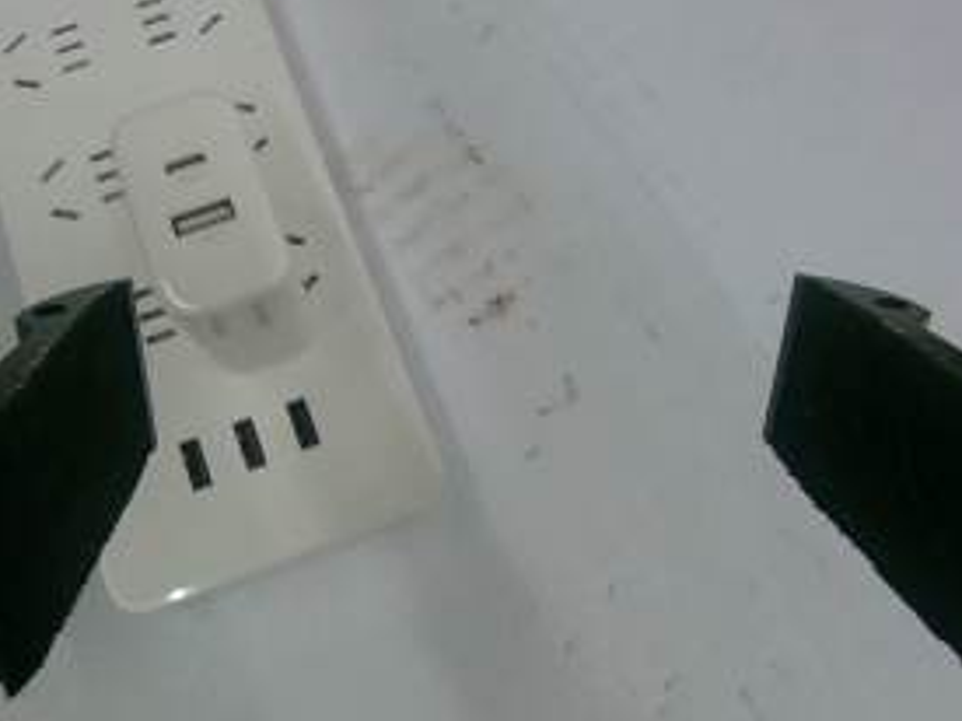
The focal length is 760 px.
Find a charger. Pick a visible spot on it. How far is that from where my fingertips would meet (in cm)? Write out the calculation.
Where the fingertips would meet: pixel (458, 404), depth ~ 11.2 cm
Charger: pixel (208, 246), depth ~ 18.0 cm
Forward = object depth - fingertip depth = 18.0 - 11.2 = 6.8 cm
Right of the fingertips ~ -5.4 cm
Down from the fingertips ~ -3.3 cm
Distance = sqrt(forward**2 + right**2 + down**2) = sqrt(6.8**2 + (-5.4)**2 + (-3.3)**2) = 9.3 cm
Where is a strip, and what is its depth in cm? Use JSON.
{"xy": [96, 99], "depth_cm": 21.0}
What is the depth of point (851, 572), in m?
0.21
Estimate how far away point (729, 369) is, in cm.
22.4
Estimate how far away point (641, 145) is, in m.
0.24
